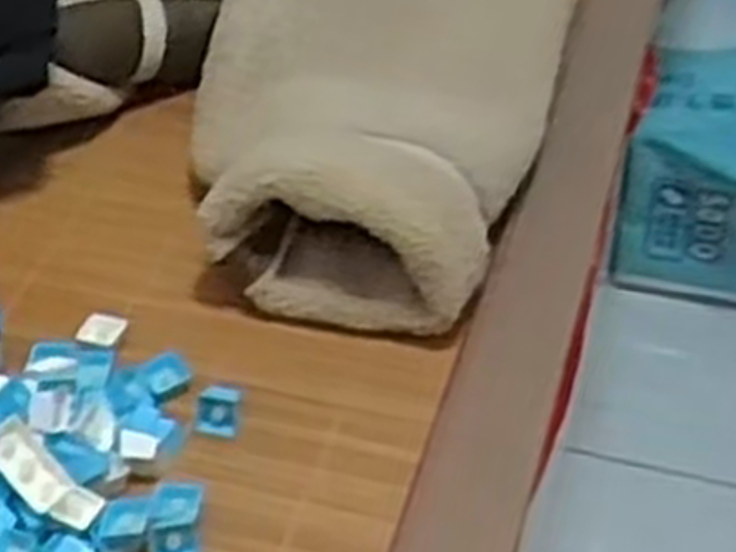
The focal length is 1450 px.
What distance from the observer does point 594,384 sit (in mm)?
1308

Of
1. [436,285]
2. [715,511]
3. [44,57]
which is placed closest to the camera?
[436,285]

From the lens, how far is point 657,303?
1.393 meters

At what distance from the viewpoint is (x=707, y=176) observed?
4.279 ft

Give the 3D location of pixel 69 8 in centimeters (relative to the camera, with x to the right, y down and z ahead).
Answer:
(-16.7, -15.0, 79.8)

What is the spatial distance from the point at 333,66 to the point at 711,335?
2.333 feet

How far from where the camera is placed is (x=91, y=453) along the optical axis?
0.575 meters

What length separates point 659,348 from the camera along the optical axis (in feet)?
4.452

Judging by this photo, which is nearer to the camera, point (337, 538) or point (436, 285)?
point (337, 538)

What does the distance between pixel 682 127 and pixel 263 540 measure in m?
0.840

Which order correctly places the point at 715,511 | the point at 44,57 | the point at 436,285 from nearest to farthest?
the point at 436,285 < the point at 44,57 < the point at 715,511

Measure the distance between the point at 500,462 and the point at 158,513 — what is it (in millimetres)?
147

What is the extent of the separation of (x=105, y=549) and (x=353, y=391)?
0.139 m

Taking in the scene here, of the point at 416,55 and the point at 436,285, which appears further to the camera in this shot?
the point at 416,55

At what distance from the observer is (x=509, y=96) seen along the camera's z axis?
0.765 metres

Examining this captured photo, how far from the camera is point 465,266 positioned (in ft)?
2.110

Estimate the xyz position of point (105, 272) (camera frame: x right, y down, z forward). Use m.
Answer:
(-0.128, -0.002, 0.698)

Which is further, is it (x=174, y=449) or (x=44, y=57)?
(x=44, y=57)

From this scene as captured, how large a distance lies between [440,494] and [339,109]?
0.709 feet

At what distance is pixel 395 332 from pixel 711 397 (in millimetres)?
723

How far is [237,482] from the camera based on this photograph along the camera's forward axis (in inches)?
23.41

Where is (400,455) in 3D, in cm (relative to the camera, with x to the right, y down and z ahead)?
(1.3, 7.5, 61.1)

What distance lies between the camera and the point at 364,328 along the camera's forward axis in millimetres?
660
